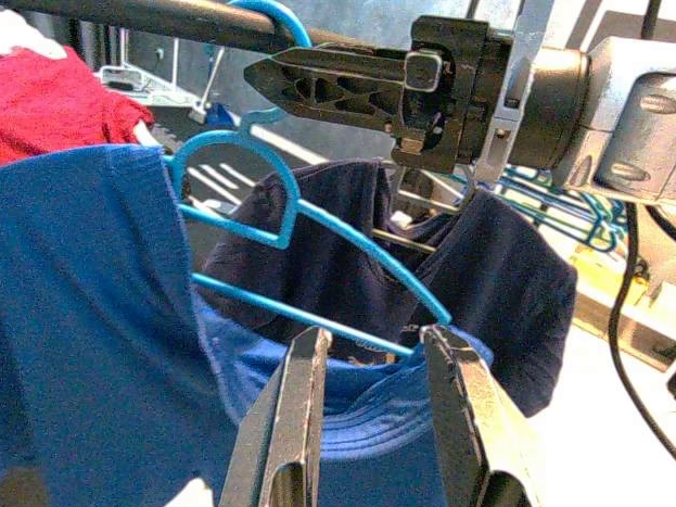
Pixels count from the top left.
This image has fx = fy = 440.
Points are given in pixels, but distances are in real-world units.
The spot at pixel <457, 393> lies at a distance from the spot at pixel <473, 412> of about 0.7 centimetres.
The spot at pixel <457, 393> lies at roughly 8.5 centimetres from the camera.
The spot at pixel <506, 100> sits 16.3 centimetres from the camera.
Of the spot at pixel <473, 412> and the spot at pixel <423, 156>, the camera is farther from the spot at pixel <423, 156>.
